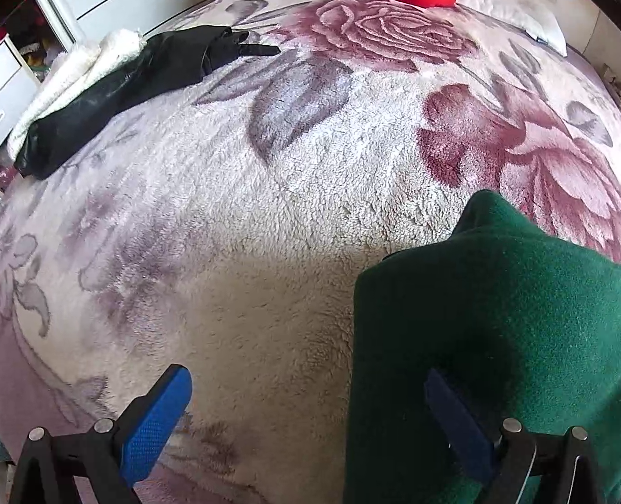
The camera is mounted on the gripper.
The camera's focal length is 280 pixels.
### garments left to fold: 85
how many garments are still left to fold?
85 garments

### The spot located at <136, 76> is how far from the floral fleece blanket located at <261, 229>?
approx. 34.8 cm

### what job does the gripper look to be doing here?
Handling or folding a garment

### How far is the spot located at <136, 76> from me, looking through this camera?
approx. 30.2 cm

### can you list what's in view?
A green fleece item, a floral blanket, a black item with white fluffy material next to it, something red and something white at the top edge, and two gripper fingers with blue pads.

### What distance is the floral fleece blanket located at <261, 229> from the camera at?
approx. 22.5 cm

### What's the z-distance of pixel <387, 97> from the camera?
approx. 29.6 cm

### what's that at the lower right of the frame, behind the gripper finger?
It's a dark green fleece-like piece of fabric, probably a garment.

